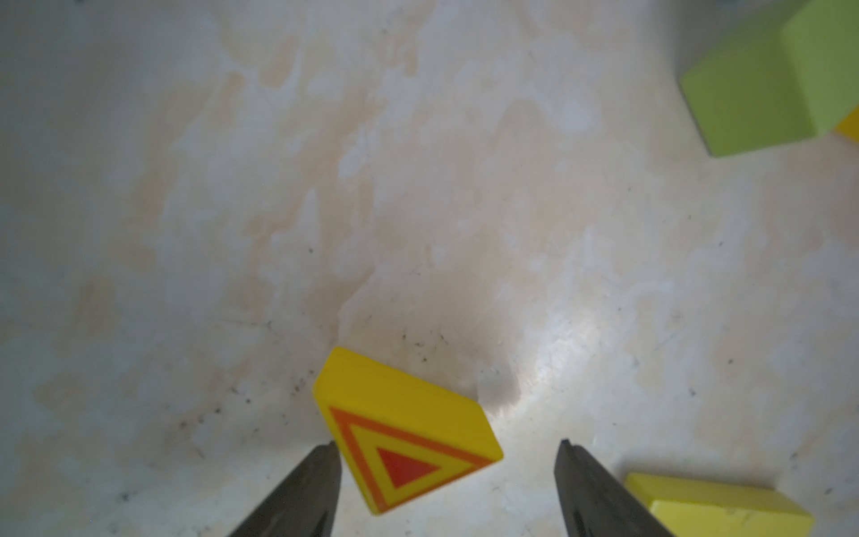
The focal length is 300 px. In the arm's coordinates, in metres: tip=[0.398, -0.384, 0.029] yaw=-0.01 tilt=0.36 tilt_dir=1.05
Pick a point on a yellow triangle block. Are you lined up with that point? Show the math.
Yellow triangle block: at (403, 432)
Spot straight below the gripper: (435, 435)
Gap right in the image: about -0.012 m
Gap up in the image: about 0.020 m
Image right, in the arm's axes = (cos(yaw), sin(yaw)) = (cos(-0.01), sin(-0.01)) = (1.000, -0.010)
Image up, in the arm's axes = (-sin(yaw), cos(yaw)) = (0.010, 1.000)
Move = gap right * image right + gap up * image up = -0.012 * (1.000, -0.010) + 0.020 * (0.010, 1.000) = (-0.012, 0.020) m
Target = tip + move = (0.398, -0.384) + (-0.012, 0.020) = (0.386, -0.364) m
Length of the move = sqrt((-0.012)^2 + 0.020^2) = 0.023 m
Lined up (within 0.02 m)? 0.023 >= 0.02, so no
